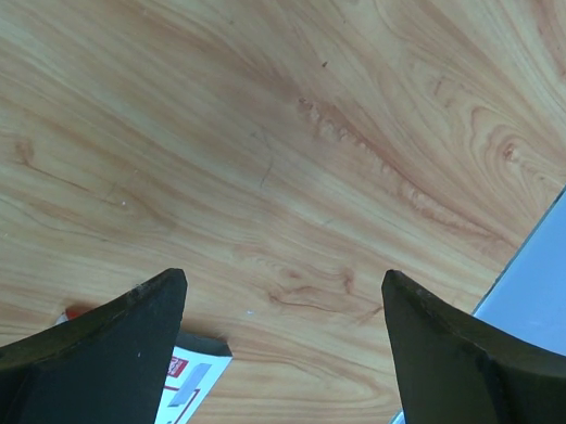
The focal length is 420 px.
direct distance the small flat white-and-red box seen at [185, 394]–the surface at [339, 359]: 10cm
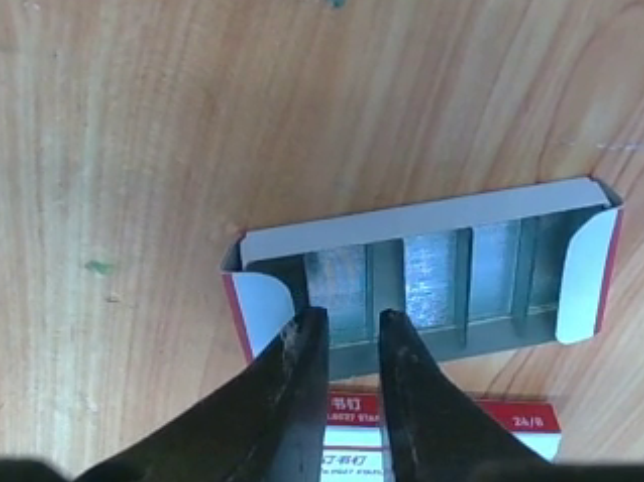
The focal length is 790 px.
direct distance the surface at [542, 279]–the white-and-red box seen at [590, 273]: 1cm
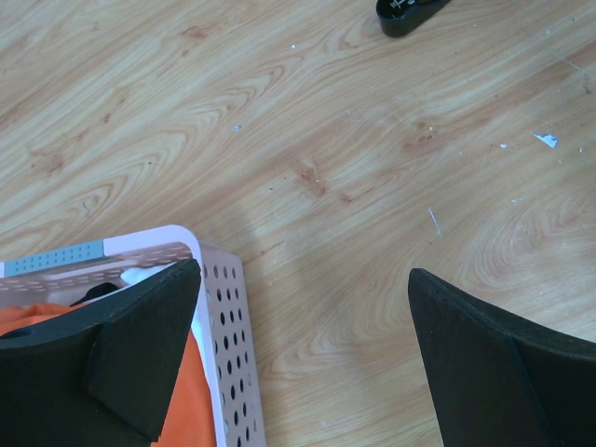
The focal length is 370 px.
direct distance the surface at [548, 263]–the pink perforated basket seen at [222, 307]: 22cm
